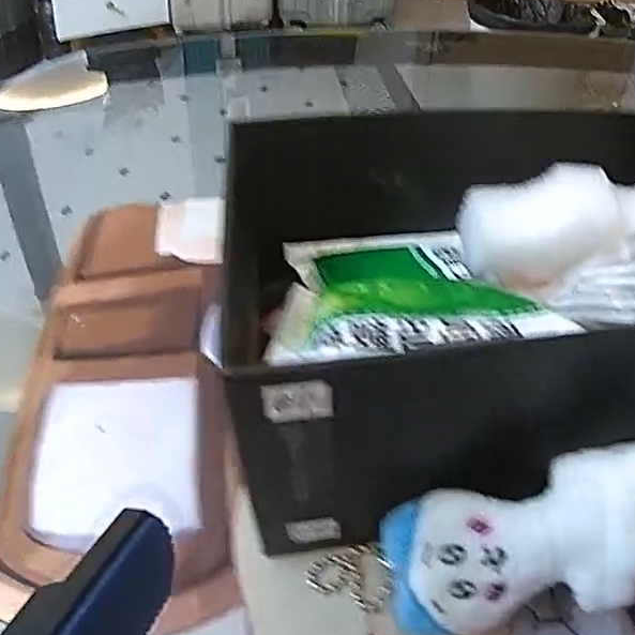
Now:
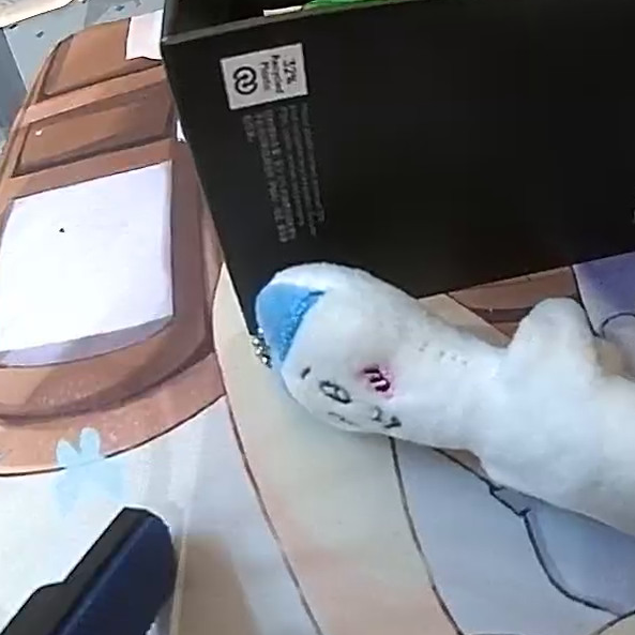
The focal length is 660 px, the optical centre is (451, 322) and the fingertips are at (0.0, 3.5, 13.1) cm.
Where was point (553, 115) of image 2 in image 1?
[522, 424]
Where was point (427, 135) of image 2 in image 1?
[420, 440]
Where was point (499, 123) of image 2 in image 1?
[478, 432]
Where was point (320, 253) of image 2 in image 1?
[327, 510]
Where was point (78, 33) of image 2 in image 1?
[110, 202]
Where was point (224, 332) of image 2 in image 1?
[242, 548]
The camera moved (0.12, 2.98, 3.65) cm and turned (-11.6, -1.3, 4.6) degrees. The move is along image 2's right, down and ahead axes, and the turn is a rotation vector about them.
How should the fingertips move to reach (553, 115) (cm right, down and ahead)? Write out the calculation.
Match in image 1: (522, 424)
Lens distortion: small
With the camera's turn undone = (522, 424) rotated by (11.6, 1.3, -4.6) degrees = (539, 283)
Disparity in y = 283 - 115 = 168 px
Pixels from centre = 283 - 322 = -39 px
Depth = (focal length * move down - pixels from centre * move ahead) / disparity = (660 * 2.98 - (-39) * 3.65) / 168 = (1966.8 - (-142.35)) / 168 = 2109.15 / 168 = 12.6 cm
Right of the camera ≈ 2.0 cm
Down from the camera ≈ -4.1 cm
From the fingertips = (right, down, depth) - fingertips = (2.0, -4.1, 12.6) - (0.0, 3.5, 13.1) = (2.0, -7.6, -0.5) cm
Between the fingers? no
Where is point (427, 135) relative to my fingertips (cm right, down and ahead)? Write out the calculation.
Match in image 1: (420, 440)
Lens distortion: small
With the camera's turn undone = (420, 440) rotated by (11.6, 1.3, -4.6) degrees = (439, 307)
Disparity in y = 307 - 135 = 172 px
Pixels from centre = 307 - 322 = -15 px
Depth = (focal length * move down - pixels from centre * move ahead) / disparity = (660 * 2.98 - (-15) * 3.65) / 172 = (1966.8 - (-54.75)) / 172 = 2021.55 / 172 = 11.8 cm
Right of the camera = (x - centre x) * depth / focal length = (427 - 451) * 11.8 / 660 = -0.4 cm
Down from the camera = (y - centre y) * depth / focal length = (135 - 322) * 11.8 / 660 = -3.3 cm
From the fingertips = (right, down, depth) - fingertips = (-0.4, -3.3, 11.8) - (0.0, 3.5, 13.1) = (-0.4, -6.8, -1.3) cm
Between the fingers? no
